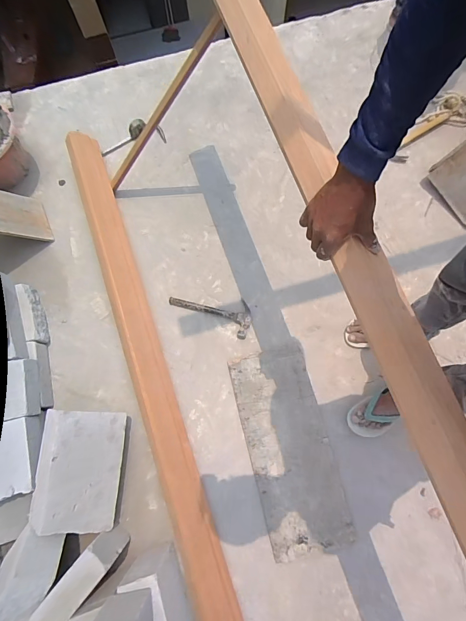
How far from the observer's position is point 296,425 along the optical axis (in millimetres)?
1046

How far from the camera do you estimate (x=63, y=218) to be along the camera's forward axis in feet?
3.94

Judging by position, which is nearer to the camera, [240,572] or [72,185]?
[240,572]

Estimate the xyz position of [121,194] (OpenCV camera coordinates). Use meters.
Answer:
(-0.399, -0.416, 1.218)

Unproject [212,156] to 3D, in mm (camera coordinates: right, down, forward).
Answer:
(-78, -579, 1279)

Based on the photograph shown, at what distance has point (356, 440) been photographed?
3.374ft

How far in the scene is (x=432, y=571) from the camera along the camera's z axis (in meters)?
0.95

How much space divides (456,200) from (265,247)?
658 mm

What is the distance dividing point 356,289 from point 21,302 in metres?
1.01

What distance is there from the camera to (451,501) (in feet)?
1.48

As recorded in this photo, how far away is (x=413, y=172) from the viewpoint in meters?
1.19

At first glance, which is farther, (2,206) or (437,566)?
(2,206)

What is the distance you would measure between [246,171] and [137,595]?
128.8 centimetres

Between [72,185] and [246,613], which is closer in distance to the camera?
[246,613]

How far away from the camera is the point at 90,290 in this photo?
3.802 ft

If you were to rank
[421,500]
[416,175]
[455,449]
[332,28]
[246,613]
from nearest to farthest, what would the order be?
[455,449] < [246,613] < [421,500] < [416,175] < [332,28]

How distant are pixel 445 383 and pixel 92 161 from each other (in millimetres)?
1276

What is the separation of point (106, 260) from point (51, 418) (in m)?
0.52

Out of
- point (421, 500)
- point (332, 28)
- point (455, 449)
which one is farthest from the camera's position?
point (332, 28)

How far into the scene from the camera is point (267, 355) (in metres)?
1.09

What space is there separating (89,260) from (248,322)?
59.2 centimetres

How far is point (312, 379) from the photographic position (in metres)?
1.07

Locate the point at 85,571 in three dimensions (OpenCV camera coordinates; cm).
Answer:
(-34.3, 61.0, 79.4)
